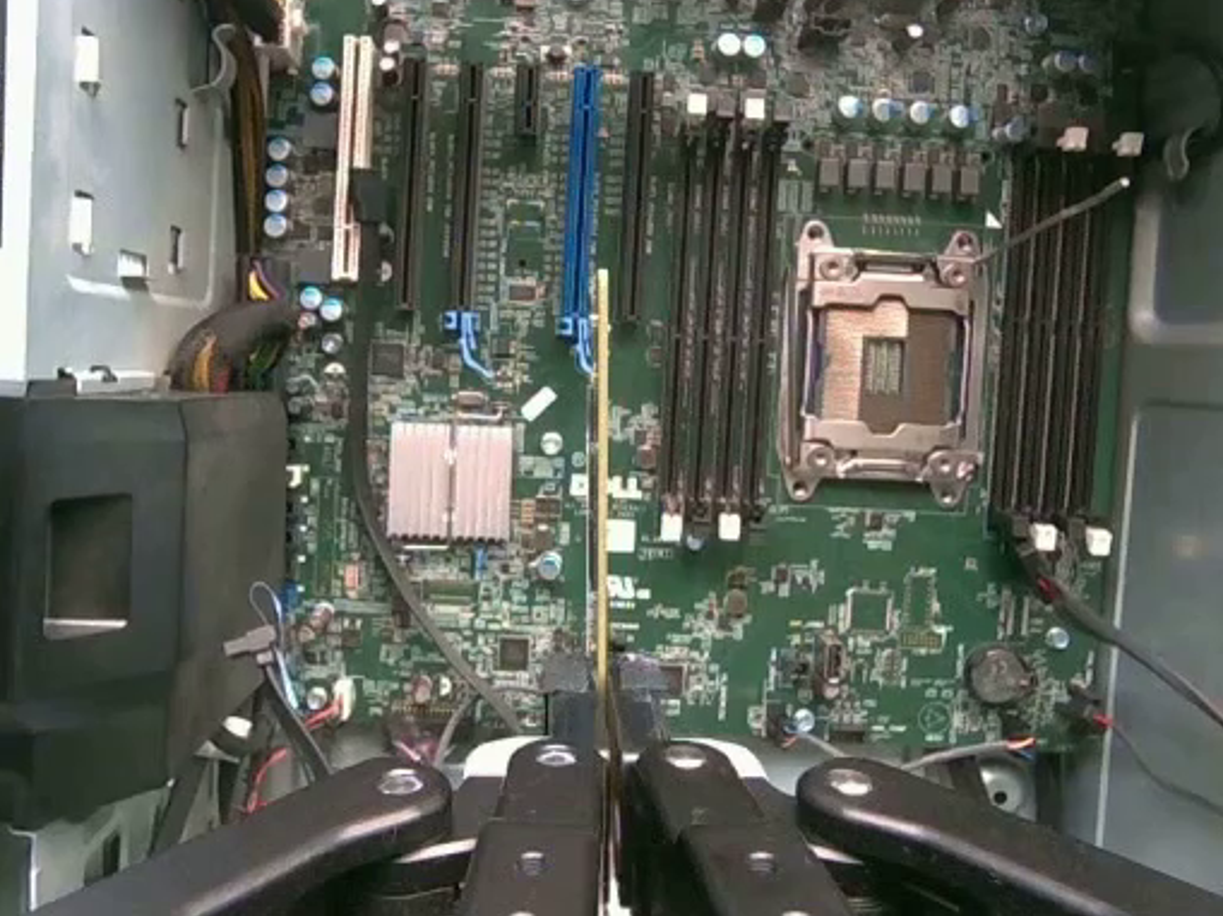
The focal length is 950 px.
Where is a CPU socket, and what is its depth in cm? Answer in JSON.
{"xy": [883, 328], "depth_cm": 34.8}
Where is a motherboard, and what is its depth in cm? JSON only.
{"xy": [798, 159], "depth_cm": 34.8}
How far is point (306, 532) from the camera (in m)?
0.350
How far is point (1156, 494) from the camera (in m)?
0.333
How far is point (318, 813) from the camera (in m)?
0.093
